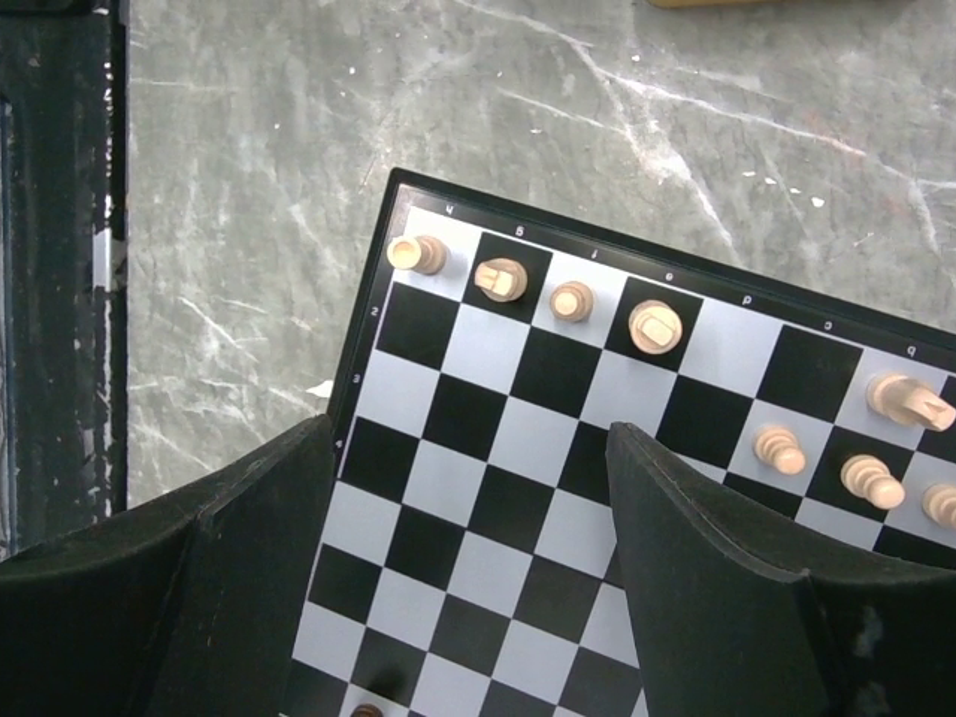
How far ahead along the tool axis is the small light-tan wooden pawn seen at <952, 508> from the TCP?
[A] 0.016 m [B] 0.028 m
B
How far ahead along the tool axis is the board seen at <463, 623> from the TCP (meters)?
0.015 m
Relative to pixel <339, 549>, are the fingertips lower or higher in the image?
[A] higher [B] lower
A
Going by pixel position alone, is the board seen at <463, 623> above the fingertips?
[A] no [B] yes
A
